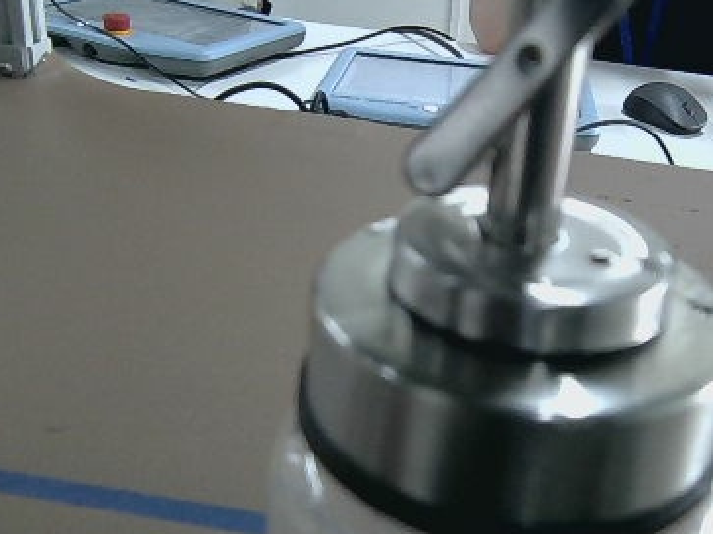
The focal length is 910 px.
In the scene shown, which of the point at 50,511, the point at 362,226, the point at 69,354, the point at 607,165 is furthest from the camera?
the point at 607,165

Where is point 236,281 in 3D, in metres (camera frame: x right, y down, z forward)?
(-0.056, 0.007, 0.443)

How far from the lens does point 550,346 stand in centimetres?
9.3

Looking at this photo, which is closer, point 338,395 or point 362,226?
point 338,395

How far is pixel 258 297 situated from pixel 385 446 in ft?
1.111

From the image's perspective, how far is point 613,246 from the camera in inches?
3.93

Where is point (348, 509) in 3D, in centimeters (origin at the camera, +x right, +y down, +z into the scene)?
(-0.1, 2.7, 10.2)

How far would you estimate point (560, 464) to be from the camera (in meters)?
0.090

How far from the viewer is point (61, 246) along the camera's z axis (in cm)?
46.4

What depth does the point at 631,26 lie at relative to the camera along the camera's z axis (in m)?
1.293

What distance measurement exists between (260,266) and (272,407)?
0.116 meters

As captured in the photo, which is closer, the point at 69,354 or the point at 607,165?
the point at 69,354

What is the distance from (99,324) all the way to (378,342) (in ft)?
1.069

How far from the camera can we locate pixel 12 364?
1.231ft

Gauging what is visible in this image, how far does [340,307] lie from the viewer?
101 millimetres

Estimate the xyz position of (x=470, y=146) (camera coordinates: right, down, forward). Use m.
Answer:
(0.012, -0.013, 0.097)

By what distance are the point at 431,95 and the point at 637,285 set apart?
888 millimetres

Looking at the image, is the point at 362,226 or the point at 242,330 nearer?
the point at 242,330

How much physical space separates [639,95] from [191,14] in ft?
1.875

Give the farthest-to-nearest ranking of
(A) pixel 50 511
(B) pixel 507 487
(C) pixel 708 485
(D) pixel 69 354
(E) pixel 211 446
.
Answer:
(D) pixel 69 354
(E) pixel 211 446
(A) pixel 50 511
(C) pixel 708 485
(B) pixel 507 487

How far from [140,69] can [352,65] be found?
239mm

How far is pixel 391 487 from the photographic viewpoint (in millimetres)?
97

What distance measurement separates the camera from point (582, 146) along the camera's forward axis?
0.898 m
